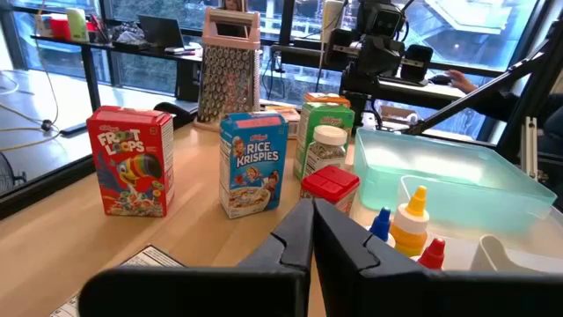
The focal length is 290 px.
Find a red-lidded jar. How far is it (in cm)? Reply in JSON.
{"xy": [331, 184], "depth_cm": 30.8}
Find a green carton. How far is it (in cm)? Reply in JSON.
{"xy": [321, 114], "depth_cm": 42.8}
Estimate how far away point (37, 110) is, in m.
2.860
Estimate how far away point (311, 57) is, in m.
1.153
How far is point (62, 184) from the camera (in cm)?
37.6
